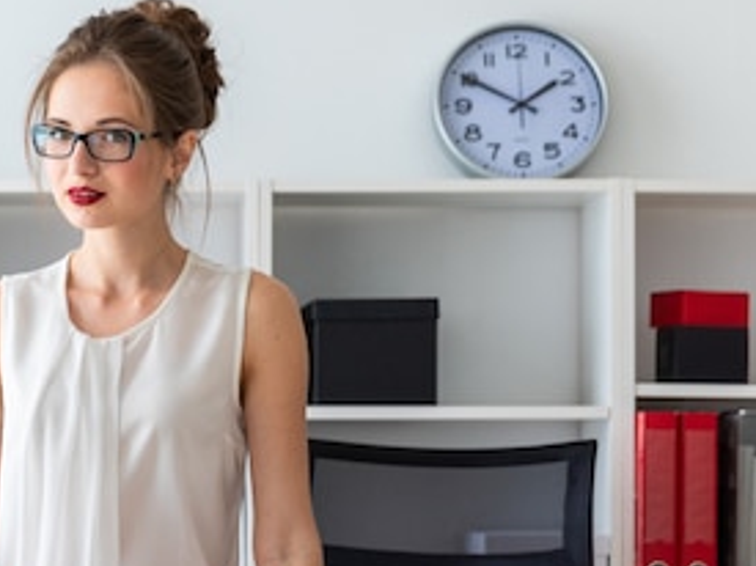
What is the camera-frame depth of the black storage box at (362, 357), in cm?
344.5
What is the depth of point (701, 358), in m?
3.498
